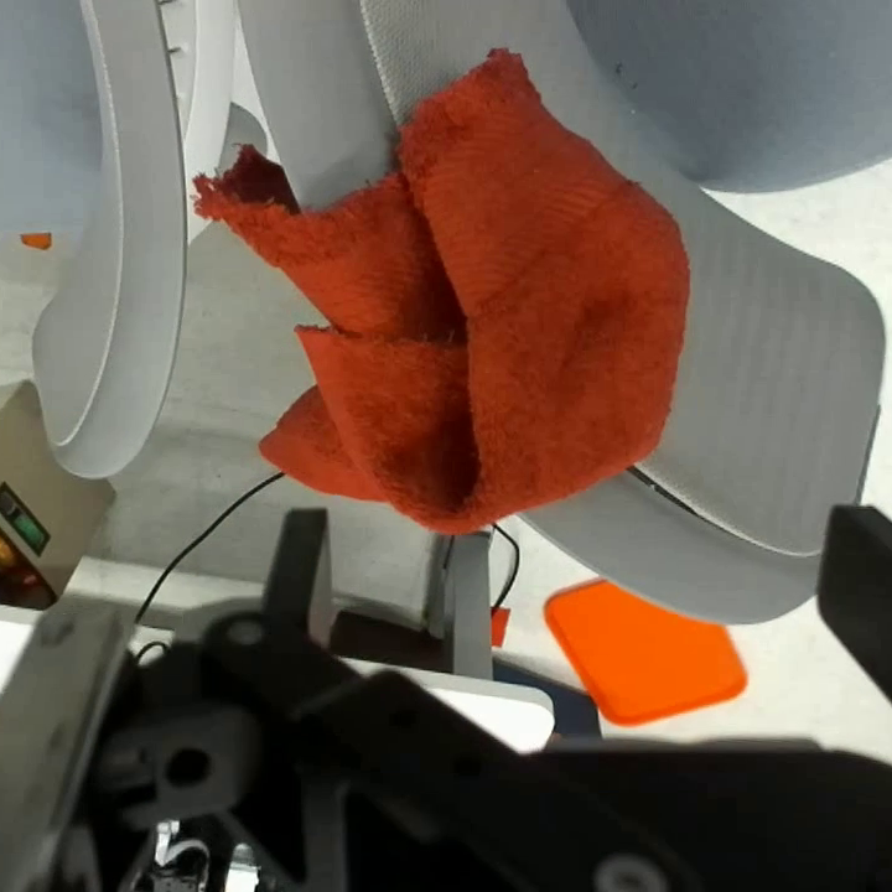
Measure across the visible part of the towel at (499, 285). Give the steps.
Real size ~ 14.9 cm
Endpoints: (309, 361), (671, 218)
Size in pixels = sqrt((671 - 309)**2 + (361 - 218)**2) = 389 px
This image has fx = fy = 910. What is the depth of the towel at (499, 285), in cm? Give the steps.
Distance from the camera = focal length * real size / size in pixels = 910 * 14.9 / 389 = 34.9 cm
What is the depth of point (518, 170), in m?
0.326
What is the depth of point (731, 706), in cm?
173.1
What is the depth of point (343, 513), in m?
1.585
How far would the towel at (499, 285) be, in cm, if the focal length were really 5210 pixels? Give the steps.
Distance from the camera = focal length * real size / size in pixels = 5210 * 14.9 / 389 = 199.6 cm
